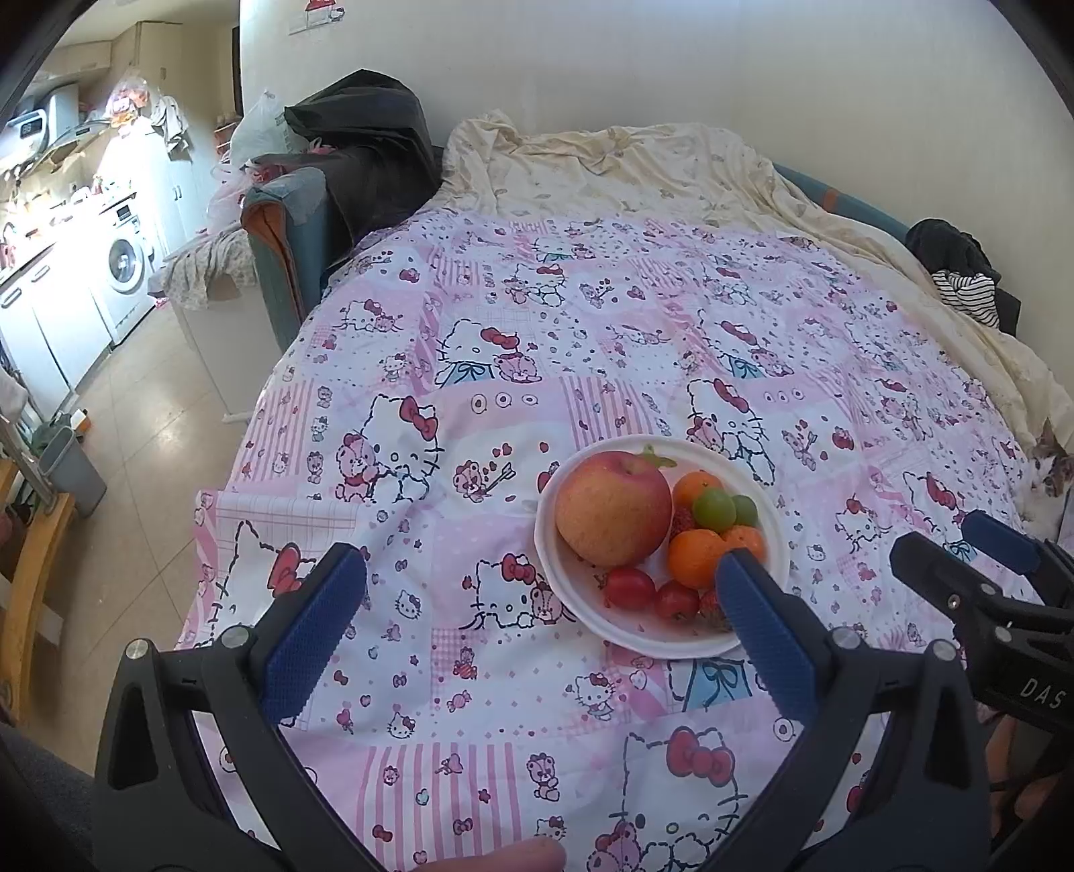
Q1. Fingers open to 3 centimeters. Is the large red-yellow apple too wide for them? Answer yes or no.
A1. Yes.

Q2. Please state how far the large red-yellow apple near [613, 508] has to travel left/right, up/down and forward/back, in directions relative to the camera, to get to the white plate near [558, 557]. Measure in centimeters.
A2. 3.2 centimeters to the left, then 3.9 centimeters down, then 2.5 centimeters forward.

